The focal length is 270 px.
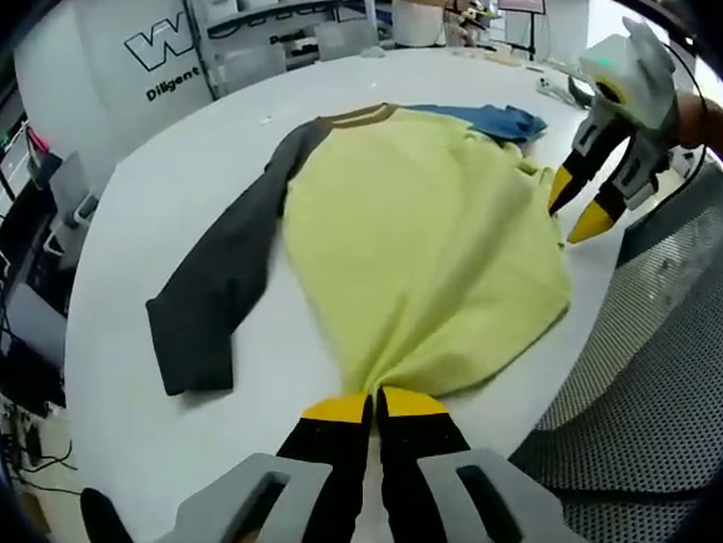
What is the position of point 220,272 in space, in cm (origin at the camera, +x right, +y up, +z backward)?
(-12.0, 0.0, -20.5)

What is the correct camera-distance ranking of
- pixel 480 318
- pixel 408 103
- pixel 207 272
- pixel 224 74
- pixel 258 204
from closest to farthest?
1. pixel 480 318
2. pixel 207 272
3. pixel 258 204
4. pixel 408 103
5. pixel 224 74

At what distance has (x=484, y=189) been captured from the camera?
19.6 cm

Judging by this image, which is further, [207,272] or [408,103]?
[408,103]

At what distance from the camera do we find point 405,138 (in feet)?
1.01

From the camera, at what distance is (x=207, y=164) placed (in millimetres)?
361

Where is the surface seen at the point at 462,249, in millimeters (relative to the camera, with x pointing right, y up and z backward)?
(67, 15, -168)

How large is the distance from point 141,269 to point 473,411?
347 millimetres

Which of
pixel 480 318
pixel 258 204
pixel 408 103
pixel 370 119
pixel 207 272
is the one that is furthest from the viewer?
pixel 408 103

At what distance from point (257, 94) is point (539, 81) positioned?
0.87 m

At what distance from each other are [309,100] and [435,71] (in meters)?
0.42

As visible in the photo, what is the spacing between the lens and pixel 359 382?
127mm

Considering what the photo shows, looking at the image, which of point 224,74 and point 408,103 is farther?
point 224,74

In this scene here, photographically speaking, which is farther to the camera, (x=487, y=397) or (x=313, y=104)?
(x=313, y=104)

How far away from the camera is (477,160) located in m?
0.24

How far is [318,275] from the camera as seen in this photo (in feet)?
0.64

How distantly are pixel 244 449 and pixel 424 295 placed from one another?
0.15 metres

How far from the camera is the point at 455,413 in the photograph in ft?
0.42

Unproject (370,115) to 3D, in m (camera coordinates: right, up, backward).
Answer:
(0.015, 0.244, -0.367)

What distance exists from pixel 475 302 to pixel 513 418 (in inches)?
3.13

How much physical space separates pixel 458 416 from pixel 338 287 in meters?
0.12

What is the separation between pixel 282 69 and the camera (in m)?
1.46

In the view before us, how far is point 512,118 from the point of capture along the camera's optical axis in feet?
1.06
